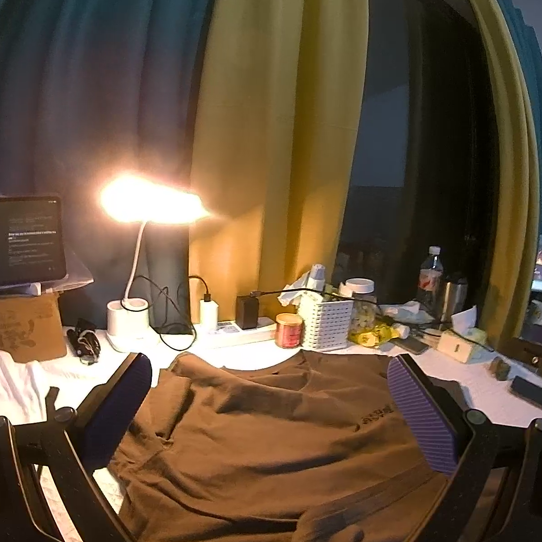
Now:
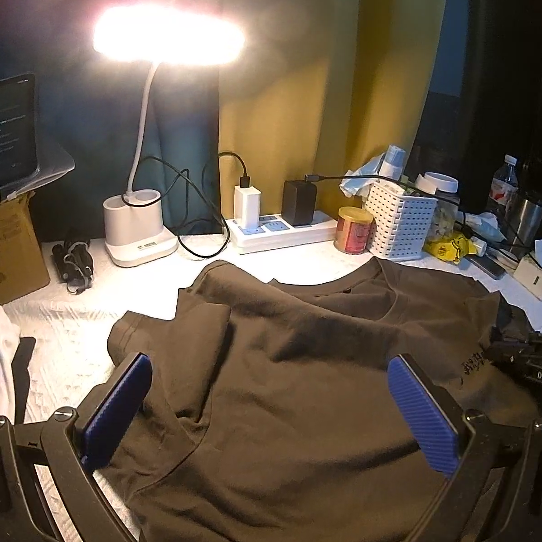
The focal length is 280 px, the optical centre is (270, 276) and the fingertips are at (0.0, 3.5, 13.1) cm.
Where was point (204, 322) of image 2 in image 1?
[174, 386]
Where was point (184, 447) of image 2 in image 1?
[158, 447]
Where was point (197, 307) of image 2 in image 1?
[171, 379]
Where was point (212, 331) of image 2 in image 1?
[179, 390]
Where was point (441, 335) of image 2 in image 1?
[342, 397]
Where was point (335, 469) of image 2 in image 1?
[249, 470]
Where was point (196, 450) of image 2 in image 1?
[164, 451]
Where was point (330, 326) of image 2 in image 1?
[251, 390]
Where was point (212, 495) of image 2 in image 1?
[171, 475]
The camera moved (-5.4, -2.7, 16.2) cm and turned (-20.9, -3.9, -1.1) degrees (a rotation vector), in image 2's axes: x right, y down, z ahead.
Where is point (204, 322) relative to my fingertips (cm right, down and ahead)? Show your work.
Match in image 1: (174, 386)
Lens distortion: too large to triangulate
Depth ≈ 24.8 cm
Right of the camera ≈ -6.0 cm
Down from the camera ≈ 4.2 cm
From the fingertips = (right, down, depth) - fingertips = (-6.0, 4.2, 24.8) - (0.0, 3.5, 13.1) = (-6.0, 0.7, 11.7) cm
Between the fingers? no
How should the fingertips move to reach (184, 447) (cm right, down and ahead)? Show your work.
Match in image 1: (158, 447)
Lens distortion: too large to triangulate
Depth ≈ 15.7 cm
Right of the camera ≈ -5.8 cm
Down from the camera ≈ 11.5 cm
From the fingertips = (right, down, depth) - fingertips = (-5.8, 11.5, 15.7) - (0.0, 3.5, 13.1) = (-5.8, 8.0, 2.6) cm
Between the fingers? no
